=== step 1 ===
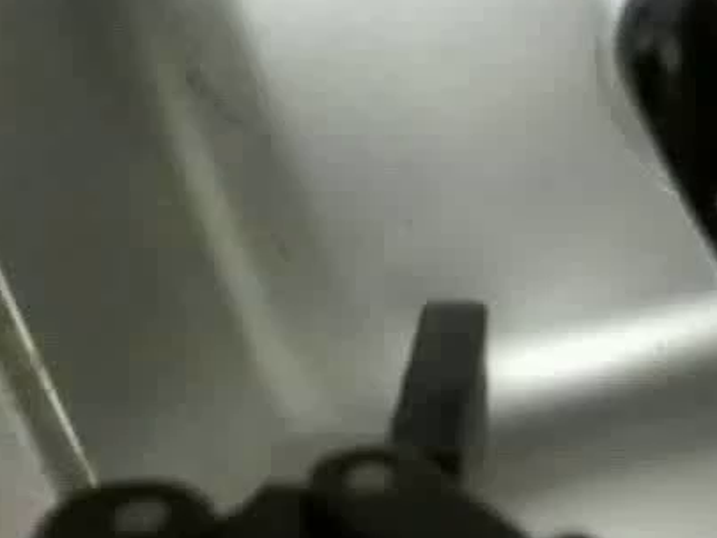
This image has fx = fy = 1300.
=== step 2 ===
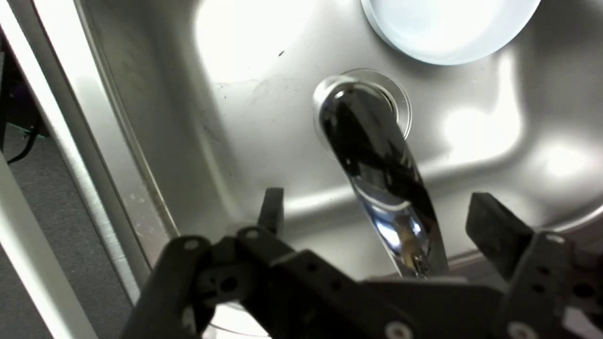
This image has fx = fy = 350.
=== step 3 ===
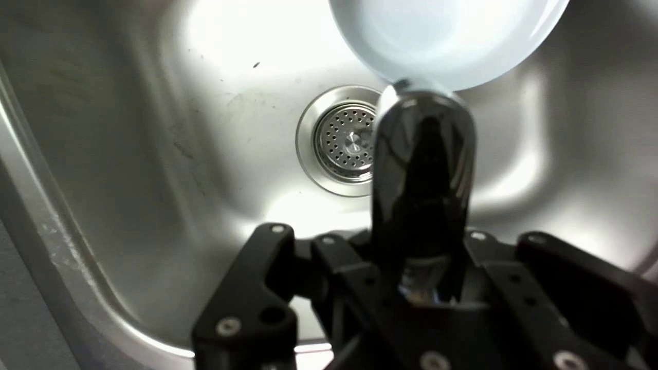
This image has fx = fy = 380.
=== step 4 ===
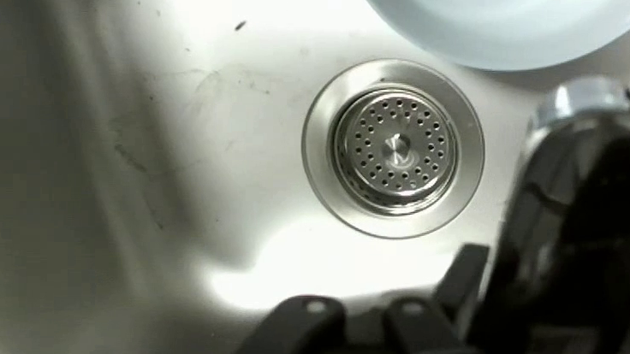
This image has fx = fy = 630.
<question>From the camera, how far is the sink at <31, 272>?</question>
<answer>Roughly 0.378 m</answer>
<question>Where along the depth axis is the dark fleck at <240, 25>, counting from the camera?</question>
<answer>Roughly 0.407 m</answer>
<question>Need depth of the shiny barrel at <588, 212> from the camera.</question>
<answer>Roughly 0.102 m</answer>
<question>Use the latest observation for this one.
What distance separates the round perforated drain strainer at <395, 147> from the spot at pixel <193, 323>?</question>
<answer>Roughly 0.186 m</answer>
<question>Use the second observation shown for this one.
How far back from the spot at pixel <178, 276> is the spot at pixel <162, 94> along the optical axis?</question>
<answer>Roughly 0.242 m</answer>
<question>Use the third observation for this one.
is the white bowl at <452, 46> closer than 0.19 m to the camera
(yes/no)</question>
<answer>No</answer>
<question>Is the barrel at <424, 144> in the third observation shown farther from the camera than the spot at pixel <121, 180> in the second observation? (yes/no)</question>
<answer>No</answer>
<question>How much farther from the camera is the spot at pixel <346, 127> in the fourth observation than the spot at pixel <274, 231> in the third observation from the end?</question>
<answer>0.279 m</answer>
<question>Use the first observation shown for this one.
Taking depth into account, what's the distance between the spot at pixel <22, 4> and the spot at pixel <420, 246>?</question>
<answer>Roughly 0.145 m</answer>
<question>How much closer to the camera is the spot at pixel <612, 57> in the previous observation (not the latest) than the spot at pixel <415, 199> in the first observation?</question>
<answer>0.138 m</answer>
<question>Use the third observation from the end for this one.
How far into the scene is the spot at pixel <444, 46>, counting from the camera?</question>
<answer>Roughly 0.386 m</answer>
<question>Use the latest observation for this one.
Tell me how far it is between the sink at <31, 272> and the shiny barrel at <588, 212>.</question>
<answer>Roughly 0.349 m</answer>
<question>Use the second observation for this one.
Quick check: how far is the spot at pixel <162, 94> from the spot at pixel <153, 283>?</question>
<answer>Roughly 0.282 m</answer>
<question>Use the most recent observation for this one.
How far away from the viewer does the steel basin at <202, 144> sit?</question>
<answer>Roughly 0.435 m</answer>
